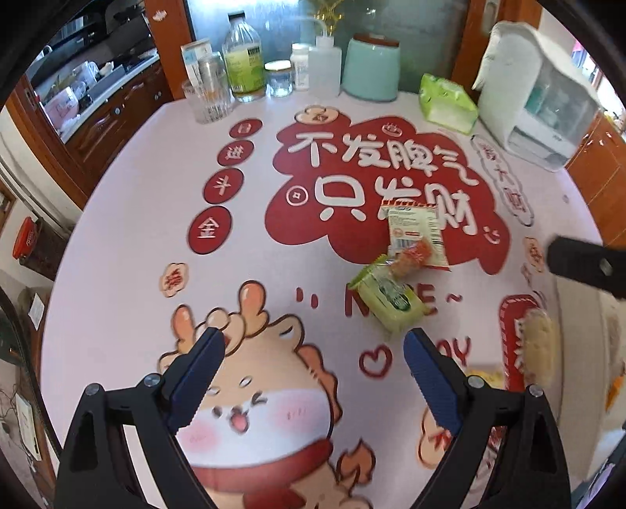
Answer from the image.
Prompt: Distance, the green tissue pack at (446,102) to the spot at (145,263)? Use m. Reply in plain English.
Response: Around 0.51 meters.

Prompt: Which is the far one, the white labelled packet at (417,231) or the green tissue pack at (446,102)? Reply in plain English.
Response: Looks like the green tissue pack.

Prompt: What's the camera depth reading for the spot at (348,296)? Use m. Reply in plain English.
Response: The depth is 0.21 meters.

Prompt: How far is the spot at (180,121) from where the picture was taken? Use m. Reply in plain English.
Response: Looks like 0.36 meters.

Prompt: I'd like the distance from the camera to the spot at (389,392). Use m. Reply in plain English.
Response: The spot at (389,392) sits about 0.17 meters away.

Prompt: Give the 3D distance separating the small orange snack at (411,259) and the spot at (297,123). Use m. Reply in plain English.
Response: Just about 0.28 meters.

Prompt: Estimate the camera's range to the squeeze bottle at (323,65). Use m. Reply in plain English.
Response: 0.32 meters, roughly.

